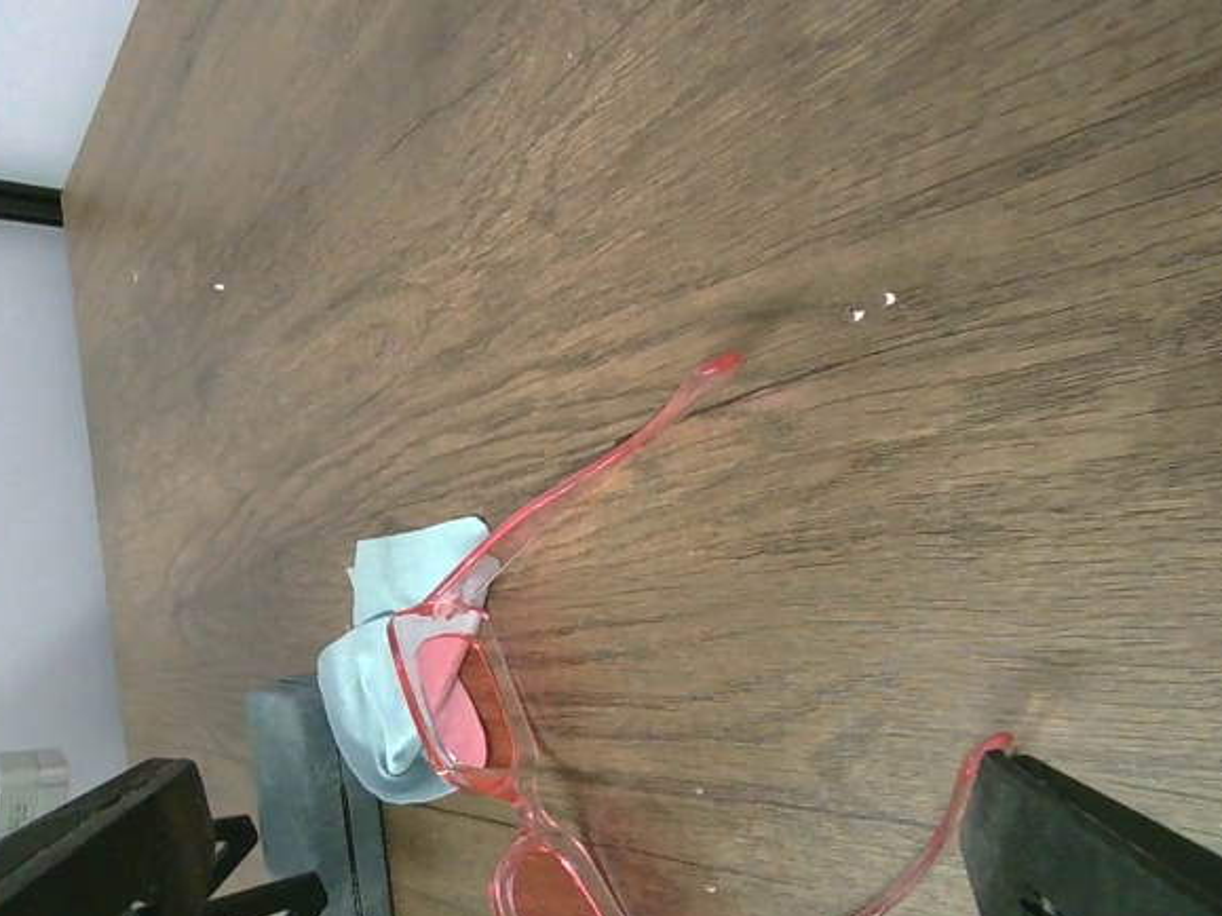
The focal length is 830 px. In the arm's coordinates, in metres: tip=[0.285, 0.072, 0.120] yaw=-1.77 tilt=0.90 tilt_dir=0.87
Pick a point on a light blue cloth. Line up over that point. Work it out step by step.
Light blue cloth: pixel (397, 570)
Going straight down, the gripper lands at: (985, 655)
Offset right in the picture: about -0.227 m
Offset up in the picture: about -0.005 m (measured in the arm's xy plane; from this camera angle, the point appears above the landing spot)
Picture right, in the arm's axes = (cos(yaw), sin(yaw)) = (cos(-1.77), sin(-1.77)) = (-0.198, -0.980)
Picture up, in the arm's axes = (-sin(yaw), cos(yaw)) = (0.980, -0.198)
Move = offset right * picture right + offset up * picture up = -0.227 * (-0.198, -0.980) + (-0.005) * (0.980, -0.198) = (0.040, 0.223) m
Target = tip + move = (0.285, 0.072) + (0.040, 0.223) = (0.325, 0.295) m
Distance to move = sqrt(0.040^2 + 0.223^2) = 0.227 m
Lined up before moving (within 0.02 m)? 0.227 >= 0.02, so no
